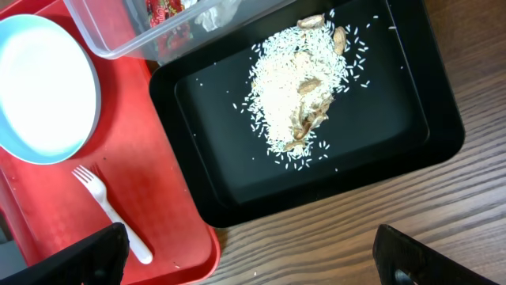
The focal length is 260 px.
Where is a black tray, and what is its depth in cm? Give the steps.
Location: (392, 131)
Opposite edges: (171, 142), (440, 59)
Size in the image = √((440 − 171)² + (142 − 59)²) = 282 px
Actual size ≈ 27.0 cm
Distance from the camera = focal length × actual size / size in the image = 260 × 27.0 / 282 = 24.9 cm
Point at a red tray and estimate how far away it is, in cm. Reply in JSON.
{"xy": [53, 214], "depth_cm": 36.8}
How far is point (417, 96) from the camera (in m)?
0.261
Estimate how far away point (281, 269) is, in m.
0.318
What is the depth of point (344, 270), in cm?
30.3
